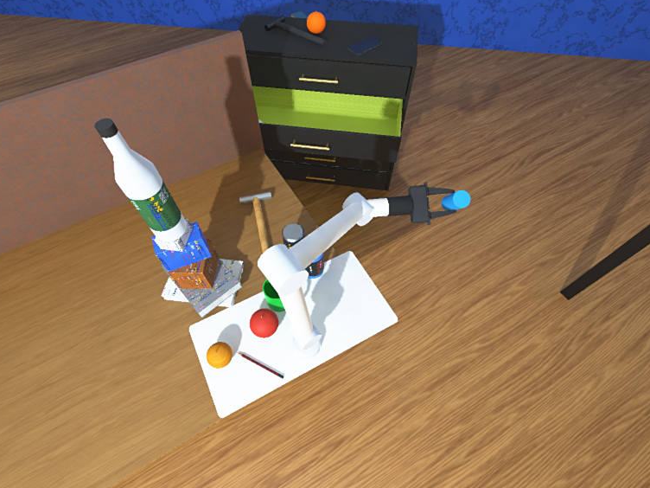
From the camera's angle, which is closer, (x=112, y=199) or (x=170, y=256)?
(x=170, y=256)

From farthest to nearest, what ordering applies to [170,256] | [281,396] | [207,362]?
[281,396] → [207,362] → [170,256]

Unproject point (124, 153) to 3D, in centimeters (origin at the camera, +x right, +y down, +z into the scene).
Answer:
(-36.0, -16.1, 62.7)

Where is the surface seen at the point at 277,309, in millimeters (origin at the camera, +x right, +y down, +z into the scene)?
(-138, 189, 1009)

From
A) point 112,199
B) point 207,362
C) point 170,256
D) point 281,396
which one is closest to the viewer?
point 170,256

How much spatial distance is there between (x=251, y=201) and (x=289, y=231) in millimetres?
276

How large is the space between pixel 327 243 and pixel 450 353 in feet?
3.78

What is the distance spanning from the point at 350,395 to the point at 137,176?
1200 mm

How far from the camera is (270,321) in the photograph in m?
0.94

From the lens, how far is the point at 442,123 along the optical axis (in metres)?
2.39

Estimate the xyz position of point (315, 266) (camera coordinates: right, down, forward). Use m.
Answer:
(-0.026, 0.067, 1.024)

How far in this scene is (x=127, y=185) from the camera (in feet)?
2.17

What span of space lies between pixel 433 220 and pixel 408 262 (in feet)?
1.05

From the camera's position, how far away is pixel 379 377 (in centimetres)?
150.4

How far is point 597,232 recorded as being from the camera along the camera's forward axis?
6.265ft

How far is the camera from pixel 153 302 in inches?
40.99

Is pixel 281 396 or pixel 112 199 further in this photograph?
pixel 281 396

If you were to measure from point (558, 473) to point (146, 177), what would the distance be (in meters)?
1.70

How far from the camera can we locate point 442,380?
1498 mm

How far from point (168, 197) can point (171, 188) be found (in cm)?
59.5

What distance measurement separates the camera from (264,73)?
1.55 meters

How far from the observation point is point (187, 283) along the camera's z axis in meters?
0.97

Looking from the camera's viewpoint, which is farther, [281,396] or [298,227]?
[281,396]
